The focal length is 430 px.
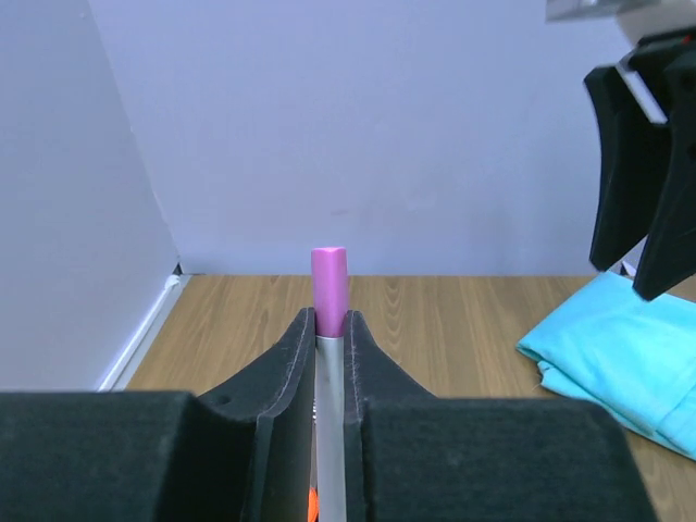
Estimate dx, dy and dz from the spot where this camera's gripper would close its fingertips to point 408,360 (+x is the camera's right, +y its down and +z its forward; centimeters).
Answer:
(7.0, 8.6, 32.5)

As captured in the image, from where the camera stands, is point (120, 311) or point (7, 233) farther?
point (120, 311)

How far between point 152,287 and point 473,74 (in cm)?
49.9

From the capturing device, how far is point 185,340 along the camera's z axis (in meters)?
0.52

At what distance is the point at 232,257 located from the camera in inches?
26.02

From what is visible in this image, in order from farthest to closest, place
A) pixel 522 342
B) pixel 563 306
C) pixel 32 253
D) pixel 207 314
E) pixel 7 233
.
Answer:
pixel 207 314 > pixel 563 306 > pixel 522 342 > pixel 32 253 > pixel 7 233

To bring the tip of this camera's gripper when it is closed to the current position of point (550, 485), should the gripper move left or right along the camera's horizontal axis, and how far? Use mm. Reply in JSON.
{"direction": "right", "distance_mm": 20}

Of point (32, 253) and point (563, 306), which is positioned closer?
point (32, 253)

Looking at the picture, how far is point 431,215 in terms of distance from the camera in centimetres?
59.8

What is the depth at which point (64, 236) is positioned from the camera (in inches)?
17.10

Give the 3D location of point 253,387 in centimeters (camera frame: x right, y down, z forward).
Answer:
(-1.8, 2.3, 8.1)

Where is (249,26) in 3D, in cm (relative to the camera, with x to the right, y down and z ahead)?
(-11.2, -26.6, 46.9)

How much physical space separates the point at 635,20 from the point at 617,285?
36.2 centimetres

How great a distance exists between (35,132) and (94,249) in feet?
0.44

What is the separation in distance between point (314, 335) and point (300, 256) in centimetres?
52.6

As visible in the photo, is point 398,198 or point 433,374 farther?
point 398,198

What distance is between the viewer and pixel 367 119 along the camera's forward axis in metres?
0.52

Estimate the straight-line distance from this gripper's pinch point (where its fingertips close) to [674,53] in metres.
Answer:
0.21

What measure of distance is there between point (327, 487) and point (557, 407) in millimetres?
140

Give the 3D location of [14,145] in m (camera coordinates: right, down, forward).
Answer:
(-0.300, -0.108, 0.376)

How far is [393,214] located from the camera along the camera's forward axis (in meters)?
0.60

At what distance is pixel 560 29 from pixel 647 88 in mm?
278

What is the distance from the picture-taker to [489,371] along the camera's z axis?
0.46 meters

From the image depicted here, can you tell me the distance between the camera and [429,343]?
493 millimetres

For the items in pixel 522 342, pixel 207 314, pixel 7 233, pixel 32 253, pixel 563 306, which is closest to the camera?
pixel 7 233

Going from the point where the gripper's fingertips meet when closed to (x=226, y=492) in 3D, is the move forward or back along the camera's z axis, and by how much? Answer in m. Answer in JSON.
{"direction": "back", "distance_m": 0.096}

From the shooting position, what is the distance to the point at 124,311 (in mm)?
530
